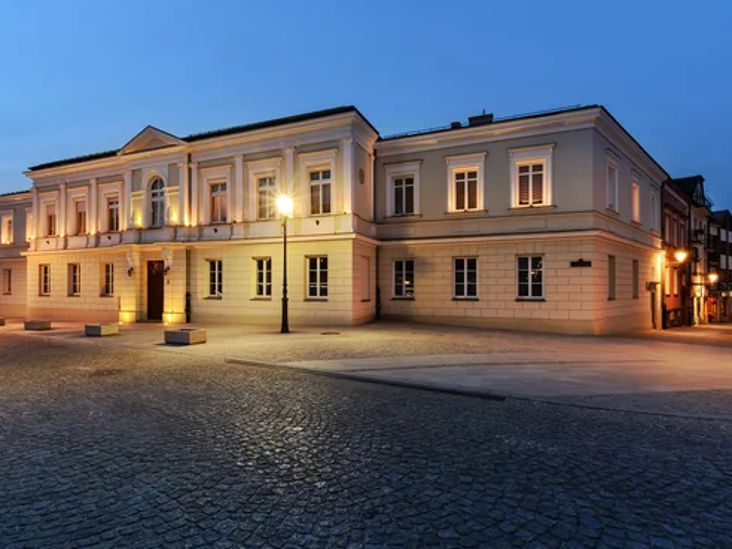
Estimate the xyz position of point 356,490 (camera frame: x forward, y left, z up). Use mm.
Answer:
(4334, 90, -1961)

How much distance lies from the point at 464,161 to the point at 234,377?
1560 cm

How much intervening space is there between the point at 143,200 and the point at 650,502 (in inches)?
1066

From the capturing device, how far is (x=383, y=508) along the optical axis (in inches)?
156

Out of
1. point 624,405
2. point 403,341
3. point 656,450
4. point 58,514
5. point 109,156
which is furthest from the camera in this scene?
point 109,156

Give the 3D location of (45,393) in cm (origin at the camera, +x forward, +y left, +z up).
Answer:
(828, 562, -209)

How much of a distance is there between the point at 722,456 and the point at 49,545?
6.55 meters

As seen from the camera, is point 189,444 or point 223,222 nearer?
point 189,444

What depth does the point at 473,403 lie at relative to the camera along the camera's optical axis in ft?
25.5

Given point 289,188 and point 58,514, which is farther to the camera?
point 289,188

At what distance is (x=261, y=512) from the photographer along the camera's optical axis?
389 cm

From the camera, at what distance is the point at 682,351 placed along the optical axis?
14598 mm

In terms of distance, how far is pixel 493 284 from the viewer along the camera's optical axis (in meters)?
21.0

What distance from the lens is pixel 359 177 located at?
22175mm

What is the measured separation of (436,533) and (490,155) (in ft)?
64.7

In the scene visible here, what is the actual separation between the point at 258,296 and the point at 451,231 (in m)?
9.71

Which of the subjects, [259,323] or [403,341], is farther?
[259,323]

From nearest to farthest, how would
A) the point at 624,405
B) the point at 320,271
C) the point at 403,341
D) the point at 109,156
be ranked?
the point at 624,405 → the point at 403,341 → the point at 320,271 → the point at 109,156

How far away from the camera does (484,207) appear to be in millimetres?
21383

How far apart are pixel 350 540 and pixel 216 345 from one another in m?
12.4

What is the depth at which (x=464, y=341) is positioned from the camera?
15.9m

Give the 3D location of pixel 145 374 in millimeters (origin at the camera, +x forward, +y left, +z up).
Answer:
(10250, 4784, -2156)

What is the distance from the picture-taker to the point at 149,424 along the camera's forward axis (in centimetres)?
639
